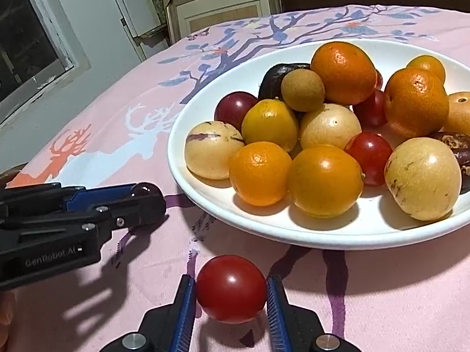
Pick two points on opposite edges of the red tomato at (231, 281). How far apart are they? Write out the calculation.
Physical size: about 2.9 cm
Edges: (231, 255), (231, 323)
Size in pixels = 323 - 255 = 68 px
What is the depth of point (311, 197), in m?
0.147
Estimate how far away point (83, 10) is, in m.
1.096
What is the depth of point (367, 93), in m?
0.175
